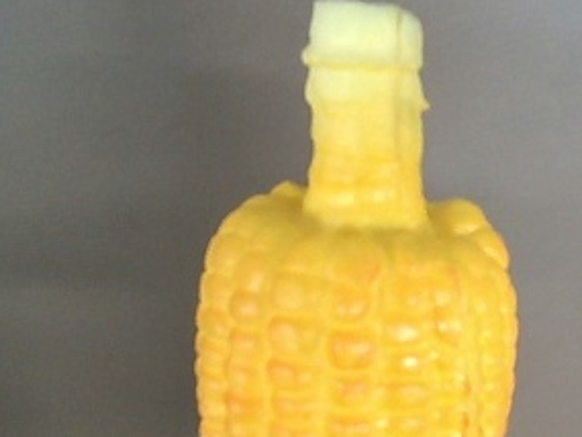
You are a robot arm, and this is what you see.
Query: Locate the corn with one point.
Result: (358,407)
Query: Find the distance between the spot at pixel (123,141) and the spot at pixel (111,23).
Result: As the crow flies, the spot at pixel (123,141) to the spot at pixel (111,23) is 4 centimeters.
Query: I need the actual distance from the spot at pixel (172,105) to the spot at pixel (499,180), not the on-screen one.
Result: The straight-line distance between the spot at pixel (172,105) and the spot at pixel (499,180) is 12 centimeters.
